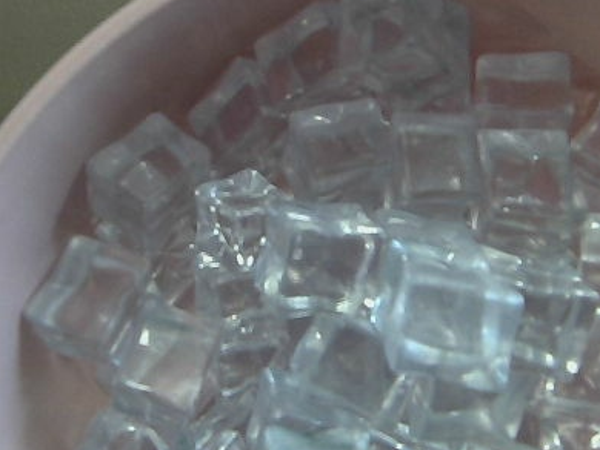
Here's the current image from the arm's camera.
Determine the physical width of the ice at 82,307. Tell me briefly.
Width-wise, the ice at 82,307 comes in at 2.2 cm.
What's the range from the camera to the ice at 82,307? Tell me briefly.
In camera coordinates, the ice at 82,307 has a depth of 17.1 cm.
